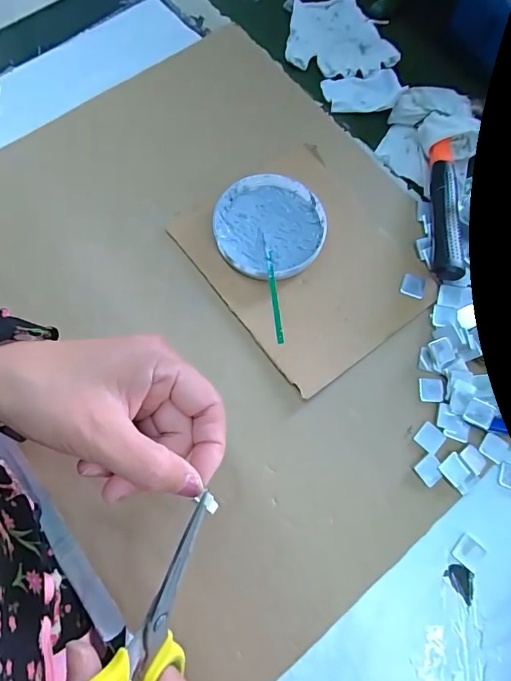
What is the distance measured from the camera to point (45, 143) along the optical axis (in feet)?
1.426

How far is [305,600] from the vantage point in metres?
0.307

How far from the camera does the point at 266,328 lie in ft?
1.199

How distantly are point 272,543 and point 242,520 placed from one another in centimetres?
2.7

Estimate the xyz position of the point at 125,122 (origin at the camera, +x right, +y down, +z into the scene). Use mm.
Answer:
(-137, -230, 448)

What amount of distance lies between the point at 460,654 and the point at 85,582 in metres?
0.276

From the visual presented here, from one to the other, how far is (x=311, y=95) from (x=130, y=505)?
44.4cm

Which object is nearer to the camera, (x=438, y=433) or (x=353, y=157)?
(x=438, y=433)

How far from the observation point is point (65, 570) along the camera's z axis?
308 mm

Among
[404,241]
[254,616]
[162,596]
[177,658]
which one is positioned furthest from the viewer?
[404,241]

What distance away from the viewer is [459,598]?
31.5cm

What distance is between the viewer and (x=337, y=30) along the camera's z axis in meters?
0.497

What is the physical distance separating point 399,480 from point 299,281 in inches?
7.36

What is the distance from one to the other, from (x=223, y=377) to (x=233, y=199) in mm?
172

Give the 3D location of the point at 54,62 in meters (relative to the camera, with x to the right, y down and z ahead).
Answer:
(-0.219, -0.304, 0.464)

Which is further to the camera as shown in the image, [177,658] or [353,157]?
[353,157]

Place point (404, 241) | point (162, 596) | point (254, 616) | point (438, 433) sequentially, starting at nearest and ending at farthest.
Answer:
point (162, 596) < point (254, 616) < point (438, 433) < point (404, 241)

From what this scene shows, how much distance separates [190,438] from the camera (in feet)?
0.797

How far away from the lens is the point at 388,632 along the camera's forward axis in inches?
12.11

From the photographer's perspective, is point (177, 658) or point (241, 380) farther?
point (241, 380)

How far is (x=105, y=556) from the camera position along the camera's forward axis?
0.305 meters

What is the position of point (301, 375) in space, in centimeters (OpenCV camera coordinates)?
(3.9, 2.9, 35.4)

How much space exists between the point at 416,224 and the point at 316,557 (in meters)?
0.309
